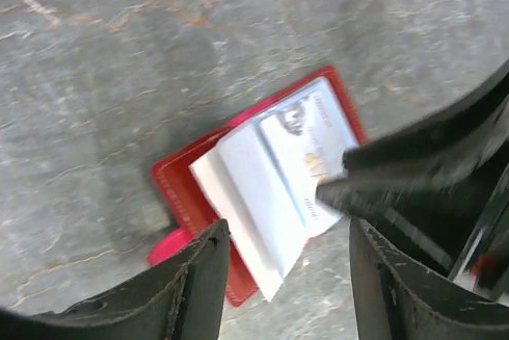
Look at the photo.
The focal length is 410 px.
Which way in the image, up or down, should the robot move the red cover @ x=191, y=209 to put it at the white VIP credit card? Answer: up
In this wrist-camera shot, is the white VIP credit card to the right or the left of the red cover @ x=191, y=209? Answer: right
